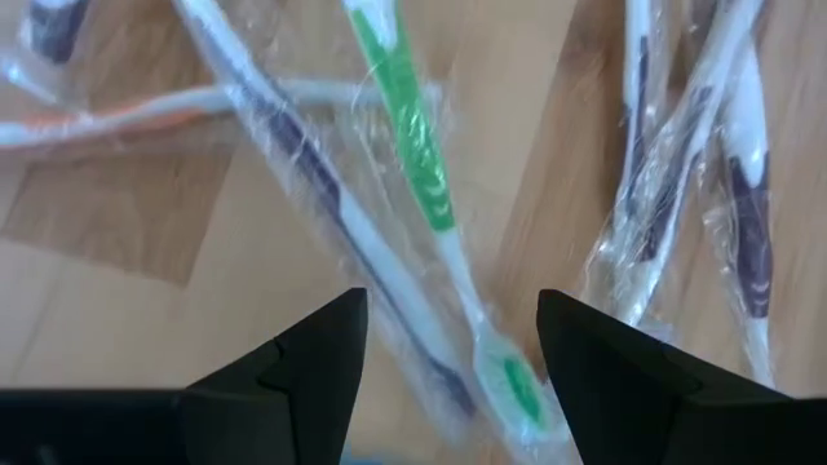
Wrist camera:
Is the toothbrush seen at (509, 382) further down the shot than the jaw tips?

Yes.

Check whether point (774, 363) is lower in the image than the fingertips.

Yes.

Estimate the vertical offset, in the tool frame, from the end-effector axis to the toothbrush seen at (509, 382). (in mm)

Move 30 millimetres down.

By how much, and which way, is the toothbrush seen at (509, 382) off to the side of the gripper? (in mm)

Estimate: 18 millimetres right.

